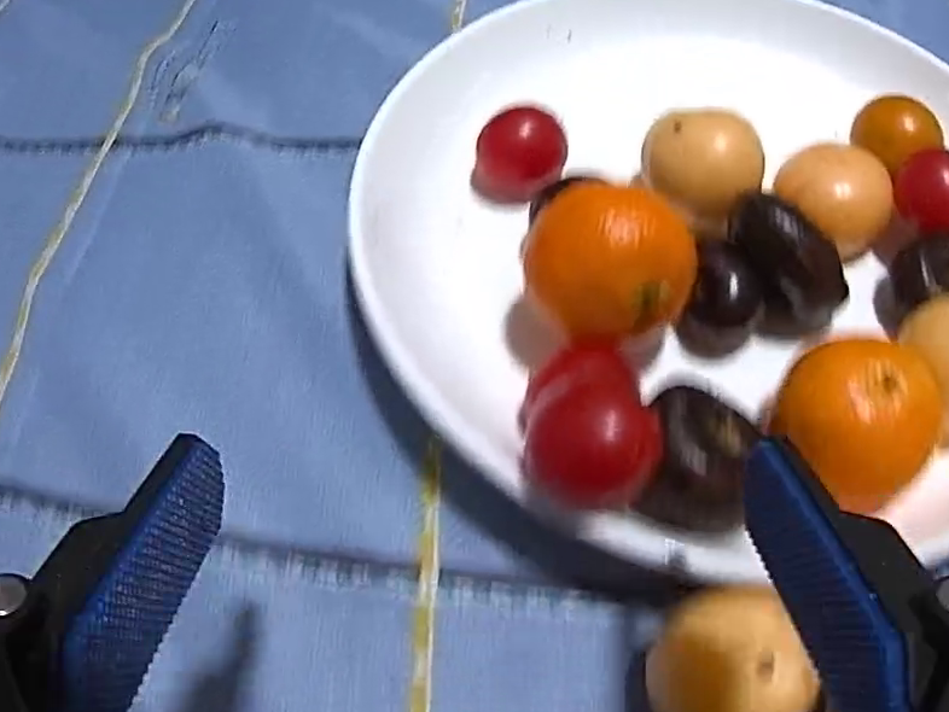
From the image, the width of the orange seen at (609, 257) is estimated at 4.4 cm.
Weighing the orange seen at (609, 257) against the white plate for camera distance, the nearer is the orange.
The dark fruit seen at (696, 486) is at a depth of 15.6 cm.
